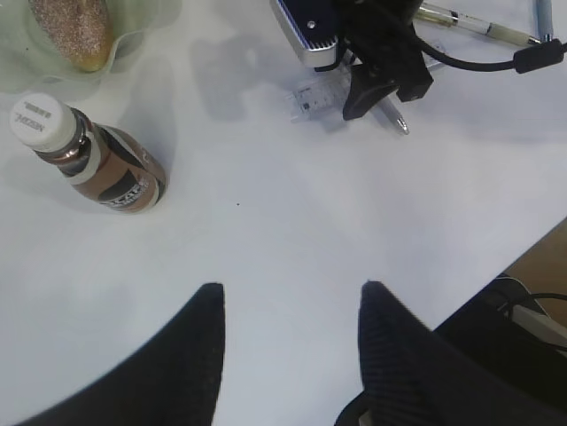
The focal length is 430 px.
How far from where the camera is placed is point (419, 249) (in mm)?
392

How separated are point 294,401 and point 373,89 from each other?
259 mm

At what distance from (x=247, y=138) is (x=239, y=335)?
18.0 centimetres

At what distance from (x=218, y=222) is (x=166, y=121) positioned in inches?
4.39

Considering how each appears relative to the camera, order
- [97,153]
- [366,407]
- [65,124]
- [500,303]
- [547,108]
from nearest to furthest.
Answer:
[65,124], [97,153], [366,407], [547,108], [500,303]

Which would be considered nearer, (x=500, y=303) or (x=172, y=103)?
(x=172, y=103)

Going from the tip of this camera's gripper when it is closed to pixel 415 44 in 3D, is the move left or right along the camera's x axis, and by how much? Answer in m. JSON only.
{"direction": "right", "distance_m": 0.084}

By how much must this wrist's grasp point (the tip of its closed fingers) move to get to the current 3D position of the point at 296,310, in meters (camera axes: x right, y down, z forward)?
(0.009, 0.066, 0.261)

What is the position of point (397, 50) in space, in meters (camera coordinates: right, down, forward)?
(0.075, -0.098, 0.291)

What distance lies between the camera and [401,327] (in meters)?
0.092

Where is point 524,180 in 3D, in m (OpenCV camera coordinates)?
(0.221, -0.016, 0.405)

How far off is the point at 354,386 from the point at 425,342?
312mm

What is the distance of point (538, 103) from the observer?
420 mm

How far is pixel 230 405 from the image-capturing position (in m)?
0.367

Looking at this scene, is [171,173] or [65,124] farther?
[171,173]

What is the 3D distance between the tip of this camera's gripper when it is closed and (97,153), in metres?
0.217

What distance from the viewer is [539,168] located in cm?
40.7

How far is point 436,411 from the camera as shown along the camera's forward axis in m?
0.066

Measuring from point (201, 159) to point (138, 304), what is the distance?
14.2 cm

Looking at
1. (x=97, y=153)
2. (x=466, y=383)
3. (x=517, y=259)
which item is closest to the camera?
(x=466, y=383)

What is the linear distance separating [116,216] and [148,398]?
35.8 cm

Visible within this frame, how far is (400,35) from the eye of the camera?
0.946ft

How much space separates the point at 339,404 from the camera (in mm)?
366

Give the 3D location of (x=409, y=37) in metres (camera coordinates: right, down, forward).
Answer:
(0.083, -0.105, 0.288)

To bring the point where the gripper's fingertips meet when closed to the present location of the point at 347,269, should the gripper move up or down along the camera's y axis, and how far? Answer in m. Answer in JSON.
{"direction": "down", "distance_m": 0.032}

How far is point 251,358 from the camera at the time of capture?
374mm

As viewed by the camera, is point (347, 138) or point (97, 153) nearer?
point (97, 153)
